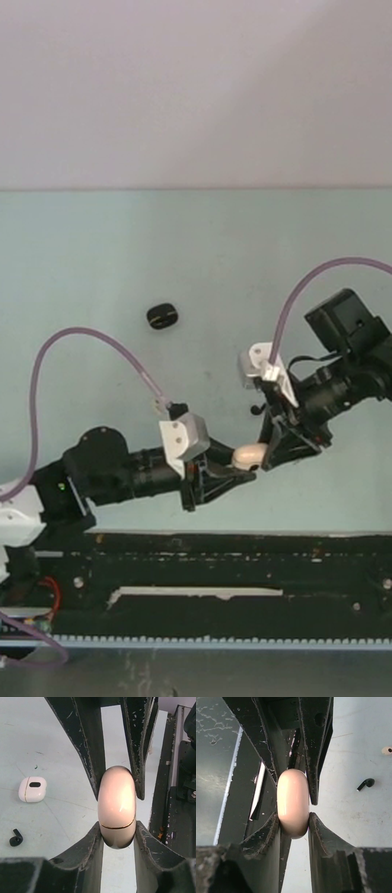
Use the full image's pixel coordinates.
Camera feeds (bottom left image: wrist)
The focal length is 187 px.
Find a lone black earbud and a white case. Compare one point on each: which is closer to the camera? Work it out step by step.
Lone black earbud: at (16, 838), depth ≈ 28.5 cm
White case: at (32, 789), depth ≈ 32.5 cm
Depths: 28.5 < 32.5
Closer to the camera: lone black earbud
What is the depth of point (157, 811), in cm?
36.3
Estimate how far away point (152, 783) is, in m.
0.399
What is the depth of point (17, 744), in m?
0.426
